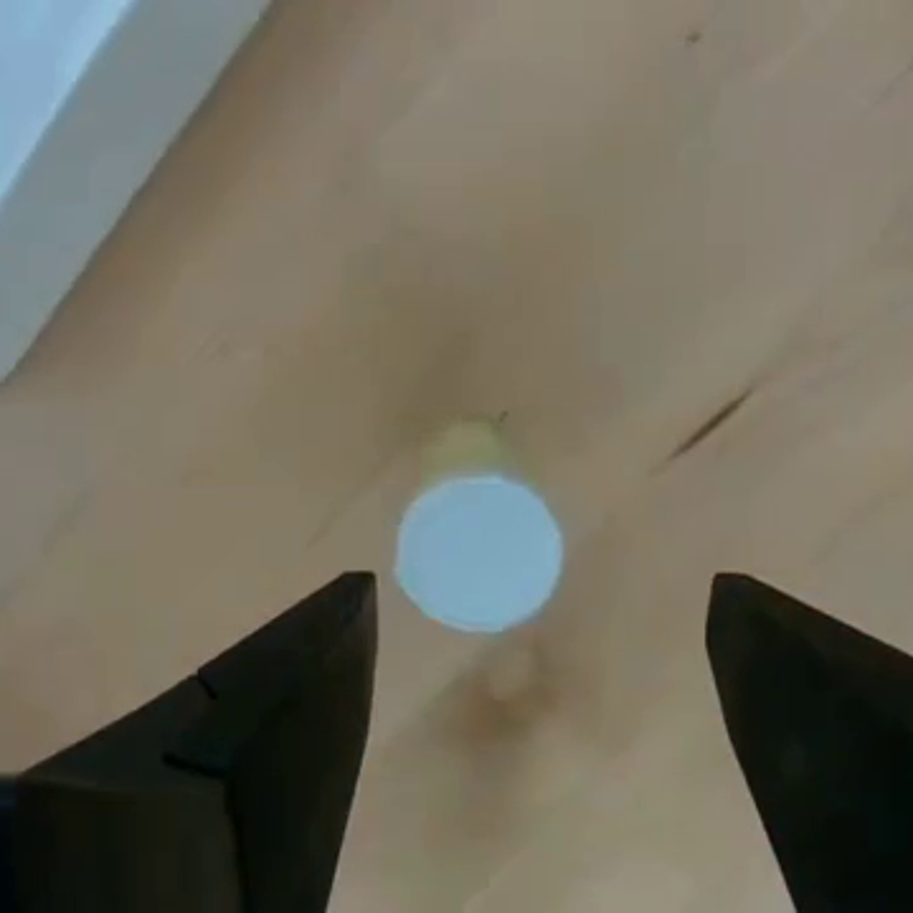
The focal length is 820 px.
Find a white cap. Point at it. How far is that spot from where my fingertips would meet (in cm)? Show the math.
Where the fingertips would meet: pixel (545, 608), depth ~ 11.0 cm
White cap: pixel (480, 536), depth ~ 12.8 cm
Ahead = object depth - fingertip depth = 12.8 - 11.0 = 1.8 cm
Right of the fingertips ~ -0.8 cm
Down from the fingertips ~ -0.8 cm
Total distance = sqrt(ahead**2 + right**2 + down**2) = sqrt(1.8**2 + (-0.8)**2 + (-0.8)**2) = 2.1 cm
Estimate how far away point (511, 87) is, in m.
0.171
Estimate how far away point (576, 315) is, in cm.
18.3
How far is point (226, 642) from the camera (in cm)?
19.9
